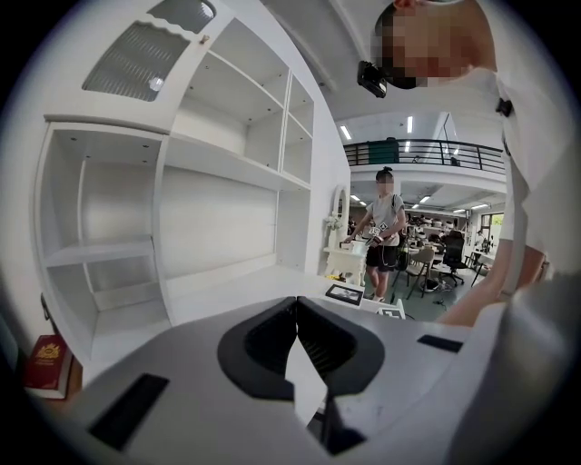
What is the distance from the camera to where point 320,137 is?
1.31 m

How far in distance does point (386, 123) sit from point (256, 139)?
606.3 centimetres

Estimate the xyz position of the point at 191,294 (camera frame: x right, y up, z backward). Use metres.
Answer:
(-0.417, -0.265, -0.454)

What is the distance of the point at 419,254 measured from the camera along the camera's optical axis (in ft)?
5.83

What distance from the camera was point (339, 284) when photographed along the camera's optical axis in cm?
66.8

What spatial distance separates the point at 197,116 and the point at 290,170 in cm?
58.2

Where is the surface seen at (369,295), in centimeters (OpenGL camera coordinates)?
(115.5, -99.1, -179.7)

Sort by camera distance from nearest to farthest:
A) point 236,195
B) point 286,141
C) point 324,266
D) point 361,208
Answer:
point 236,195 → point 286,141 → point 324,266 → point 361,208

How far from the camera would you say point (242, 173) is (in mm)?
528

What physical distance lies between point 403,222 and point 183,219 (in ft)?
5.62

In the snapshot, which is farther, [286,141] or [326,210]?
[326,210]

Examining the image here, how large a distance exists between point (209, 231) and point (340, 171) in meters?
1.96

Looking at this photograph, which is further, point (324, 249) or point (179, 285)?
point (324, 249)

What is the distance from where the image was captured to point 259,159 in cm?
58.3

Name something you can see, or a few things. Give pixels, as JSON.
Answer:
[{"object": "red book", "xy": [47, 363]}]

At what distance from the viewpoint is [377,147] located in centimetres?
347.1

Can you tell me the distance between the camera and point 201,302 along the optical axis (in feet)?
1.40

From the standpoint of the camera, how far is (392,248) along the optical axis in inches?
52.04
